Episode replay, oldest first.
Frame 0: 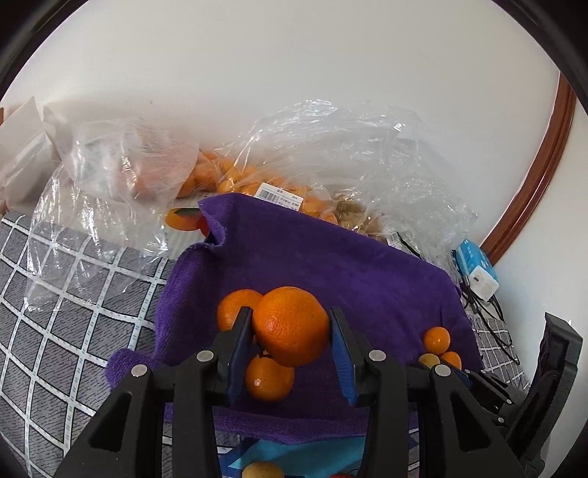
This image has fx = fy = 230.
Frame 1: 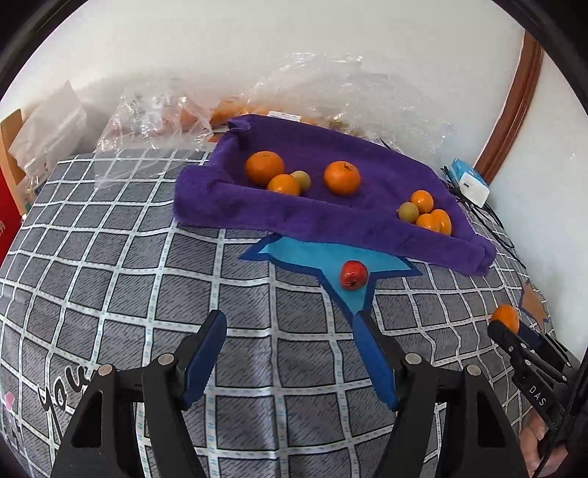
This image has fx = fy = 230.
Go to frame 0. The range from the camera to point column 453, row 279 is 35.7 cm.
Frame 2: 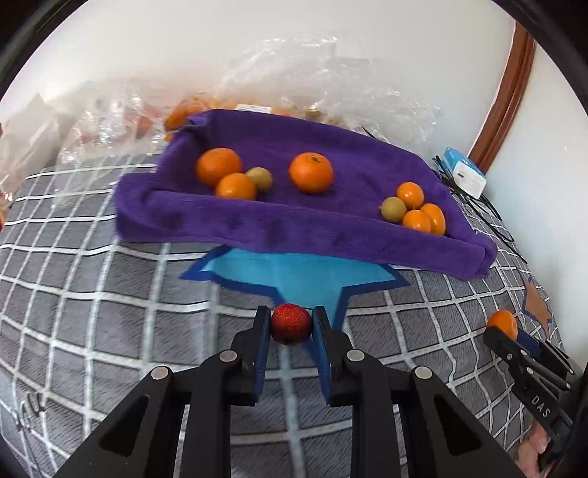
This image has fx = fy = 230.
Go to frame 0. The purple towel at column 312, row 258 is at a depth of 24.8 cm.
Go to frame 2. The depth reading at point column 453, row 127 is 41.3 cm.
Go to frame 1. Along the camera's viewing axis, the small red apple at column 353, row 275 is 16.7 cm out.
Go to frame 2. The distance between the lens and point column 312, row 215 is 14.9 cm.
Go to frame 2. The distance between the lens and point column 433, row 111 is 29.0 cm.
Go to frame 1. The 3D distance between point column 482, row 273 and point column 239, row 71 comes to 54.4 cm.
